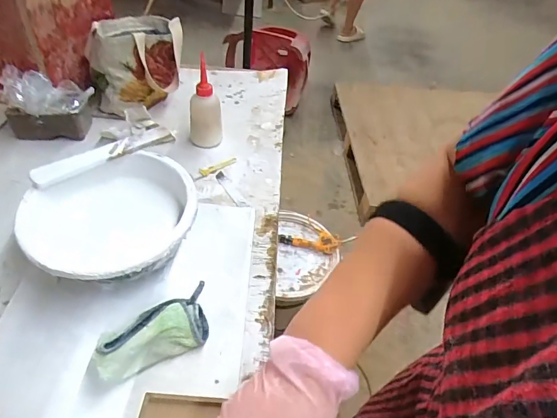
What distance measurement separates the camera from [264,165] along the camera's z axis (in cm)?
72.3

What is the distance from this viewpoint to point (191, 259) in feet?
1.81

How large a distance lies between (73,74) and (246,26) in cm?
134.0

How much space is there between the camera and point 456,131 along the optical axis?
190.1 cm

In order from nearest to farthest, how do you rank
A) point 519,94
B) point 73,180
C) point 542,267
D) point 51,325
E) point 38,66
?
point 542,267
point 519,94
point 51,325
point 73,180
point 38,66

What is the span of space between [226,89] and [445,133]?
4.372 feet

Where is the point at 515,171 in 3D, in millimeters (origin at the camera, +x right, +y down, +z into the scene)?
(137, -22, 222)

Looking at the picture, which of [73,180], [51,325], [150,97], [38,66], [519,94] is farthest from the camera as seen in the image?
[150,97]

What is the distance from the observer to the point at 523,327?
0.18 m

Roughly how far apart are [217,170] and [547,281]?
0.59 m

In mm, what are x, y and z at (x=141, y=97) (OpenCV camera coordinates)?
(-281, -230, 792)

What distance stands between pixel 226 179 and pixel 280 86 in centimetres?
34.6

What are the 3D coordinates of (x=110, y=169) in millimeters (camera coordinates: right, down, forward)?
(-244, -57, 560)

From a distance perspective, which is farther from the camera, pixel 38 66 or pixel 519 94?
pixel 38 66

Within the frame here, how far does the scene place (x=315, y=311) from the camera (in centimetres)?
29.1

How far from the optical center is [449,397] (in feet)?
0.71

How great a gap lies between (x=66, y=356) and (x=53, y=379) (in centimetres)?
2.8

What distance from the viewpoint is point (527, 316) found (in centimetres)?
18.0

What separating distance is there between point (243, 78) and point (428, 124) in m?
1.25

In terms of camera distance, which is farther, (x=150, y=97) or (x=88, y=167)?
(x=150, y=97)

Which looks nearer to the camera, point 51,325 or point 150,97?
point 51,325

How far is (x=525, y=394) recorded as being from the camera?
158mm

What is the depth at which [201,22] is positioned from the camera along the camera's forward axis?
8.297 ft
